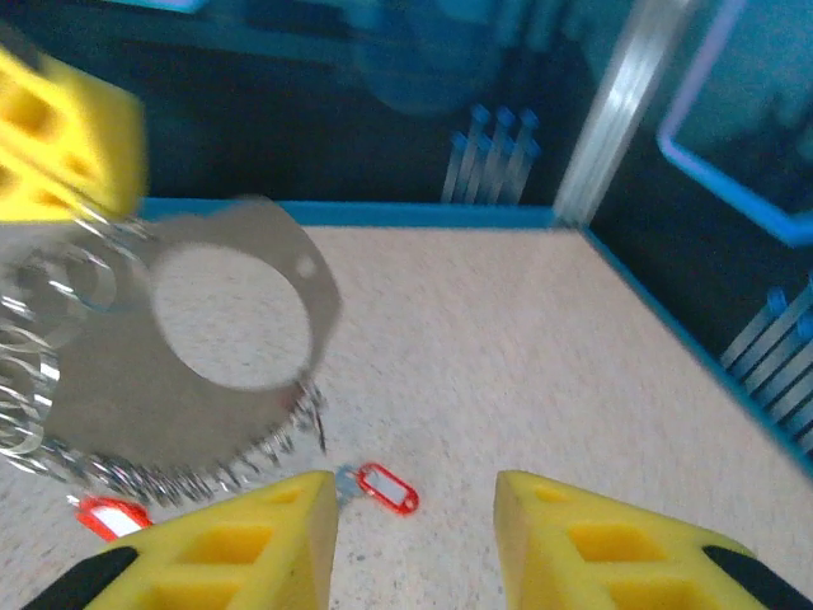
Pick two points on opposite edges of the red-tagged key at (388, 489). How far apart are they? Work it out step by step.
Actual span ≈ 4.9 cm
Edge pixels: (358, 469), (416, 508)
Span in the image = √((416 - 358)² + (508 - 469)²) = 70 px
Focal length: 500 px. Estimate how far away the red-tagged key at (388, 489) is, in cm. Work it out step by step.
Distance from the camera = focal length · actual span / span in the image = 500 · 4.9 / 70 = 35.0 cm
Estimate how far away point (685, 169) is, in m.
0.60
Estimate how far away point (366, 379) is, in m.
0.43
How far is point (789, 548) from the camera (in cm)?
38.3
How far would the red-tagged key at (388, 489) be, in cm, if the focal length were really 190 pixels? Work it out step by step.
Distance from the camera = focal length · actual span / span in the image = 190 · 4.9 / 70 = 13.3 cm
